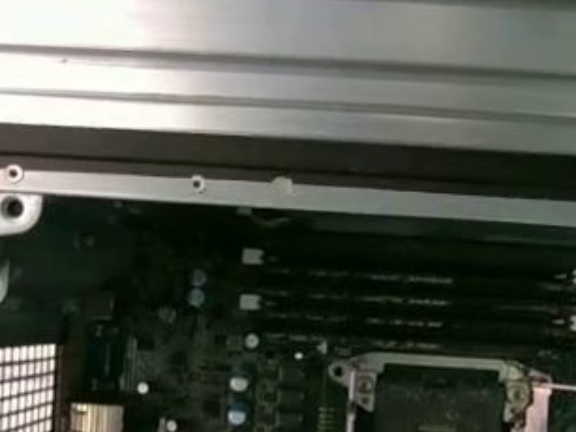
i need the depth for the motherboard at (x=203, y=395)
No need to be exact. Write numbers in words.
thirty-four centimetres
What is the distance between the camera and point (x=396, y=318)? No need to be exact. Write numbers in words.
thirty-four centimetres
So how far away from us is point (x=404, y=333) in this picture? No need to be exact. Write numbers in words.
thirty-three centimetres
